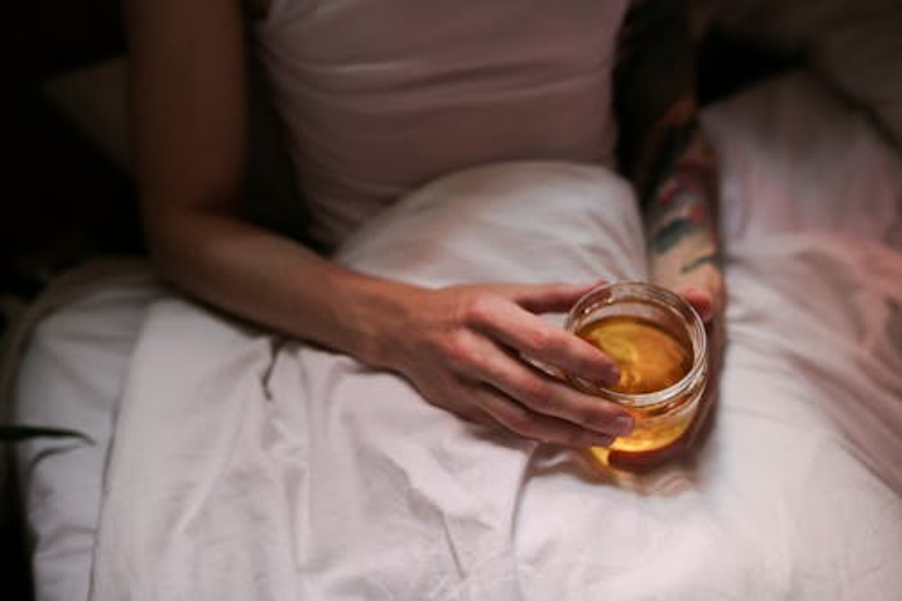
Prompt: Who's closer to the camera, the glass jar or point (186, 179)? Reply in plain English.
Response: The glass jar is closest.

Prompt: Compute the depth of point (572, 235) in camera coordinates. Reply in plain English.
Response: The camera is 68.1 centimeters from point (572, 235).

Prompt: 100 centimeters: is point (690, 197) farther than that from the camera? True or false?
Response: False

Prompt: Distance of point (298, 65) from camera < 30 centimeters? True or false?
Response: False

